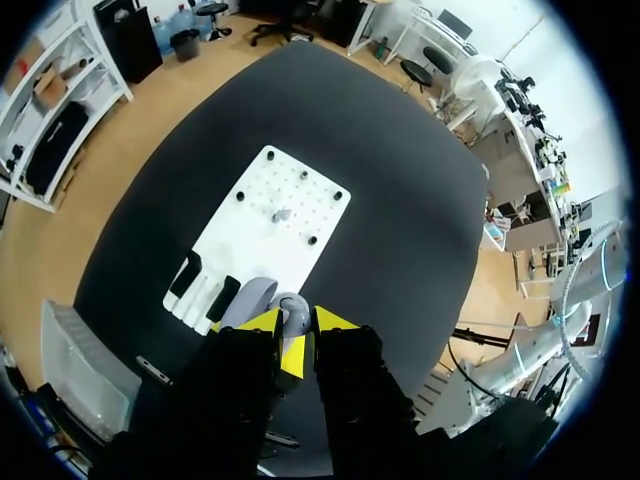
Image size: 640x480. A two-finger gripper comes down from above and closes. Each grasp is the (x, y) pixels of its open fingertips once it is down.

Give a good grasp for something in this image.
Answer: [[178, 266], [202, 284]]

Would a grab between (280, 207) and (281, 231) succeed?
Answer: Yes

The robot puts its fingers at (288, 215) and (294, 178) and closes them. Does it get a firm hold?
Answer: No

